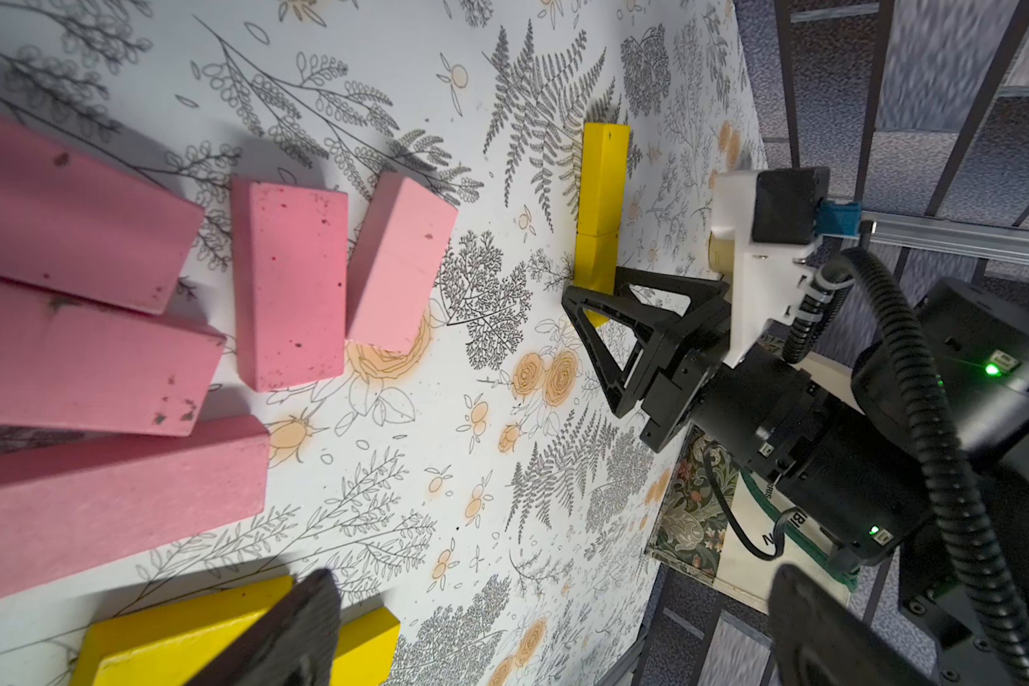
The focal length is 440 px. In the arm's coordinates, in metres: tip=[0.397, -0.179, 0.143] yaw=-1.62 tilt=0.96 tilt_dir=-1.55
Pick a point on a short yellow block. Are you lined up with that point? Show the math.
Short yellow block: pixel (143, 653)
Going straight down, the gripper lands at: (276, 407)
Error right in the image: about -0.055 m
Error up in the image: about -0.049 m
Image right, in the arm's axes = (cos(yaw), sin(yaw)) = (cos(-1.62), sin(-1.62)) = (-0.049, -0.999)
Image up, in the arm's axes = (-sin(yaw), cos(yaw)) = (0.999, -0.049)
Move = error right * image right + error up * image up = -0.055 * (-0.049, -0.999) + (-0.049) * (0.999, -0.049) = (-0.046, 0.057) m
Goal = tip + move = (0.397, -0.179) + (-0.046, 0.057) = (0.351, -0.122) m
Distance to move = sqrt((-0.046)^2 + 0.057^2) = 0.073 m
Lined up (within 0.02 m)? 0.073 >= 0.02, so no
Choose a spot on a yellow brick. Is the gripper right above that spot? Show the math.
Yellow brick: pixel (605, 140)
Going straight down, the gripper lands at: (276, 407)
Error right in the image: about 0.187 m
Error up in the image: about 0.079 m
Image right, in the arm's axes = (cos(yaw), sin(yaw)) = (cos(-1.62), sin(-1.62)) = (-0.049, -0.999)
Image up, in the arm's axes = (-sin(yaw), cos(yaw)) = (0.999, -0.049)
Move = error right * image right + error up * image up = 0.187 * (-0.049, -0.999) + 0.079 * (0.999, -0.049) = (0.070, -0.191) m
Goal = tip + move = (0.397, -0.179) + (0.070, -0.191) = (0.467, -0.370) m
Distance to move = sqrt(0.070^2 + (-0.191)^2) = 0.203 m
Lined up (within 0.02 m)? 0.203 >= 0.02, so no
